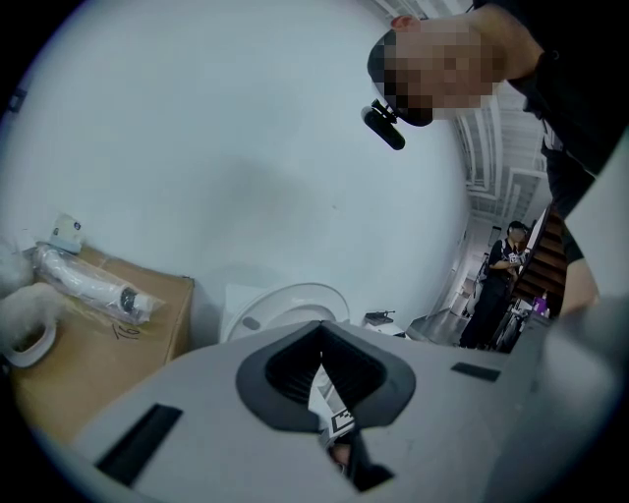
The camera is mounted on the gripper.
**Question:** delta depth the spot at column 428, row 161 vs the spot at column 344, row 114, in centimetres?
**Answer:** About 38 centimeters further away.

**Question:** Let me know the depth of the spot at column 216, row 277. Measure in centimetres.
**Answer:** Maybe 41 centimeters.

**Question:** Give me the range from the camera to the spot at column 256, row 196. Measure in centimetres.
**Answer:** About 41 centimeters from the camera.

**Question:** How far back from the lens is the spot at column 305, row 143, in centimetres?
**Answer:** Its depth is about 43 centimeters.

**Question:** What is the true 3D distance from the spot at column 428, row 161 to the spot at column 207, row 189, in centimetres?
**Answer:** Approximately 131 centimeters.

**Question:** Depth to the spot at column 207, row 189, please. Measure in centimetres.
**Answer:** The spot at column 207, row 189 sits about 34 centimeters away.

